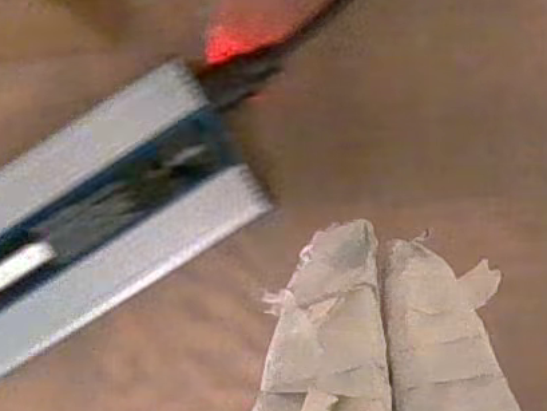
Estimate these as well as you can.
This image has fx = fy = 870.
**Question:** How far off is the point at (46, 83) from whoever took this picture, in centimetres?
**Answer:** Somewhere near 55 cm.

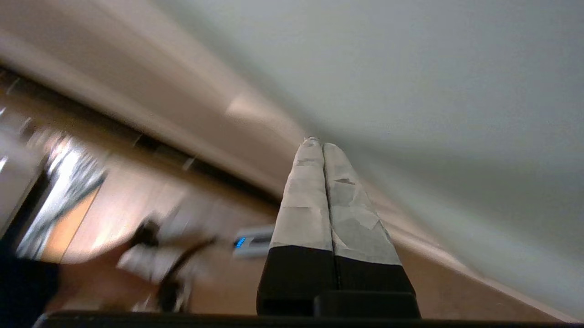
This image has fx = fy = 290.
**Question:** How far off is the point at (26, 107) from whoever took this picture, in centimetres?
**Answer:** Somewhere near 66 cm.

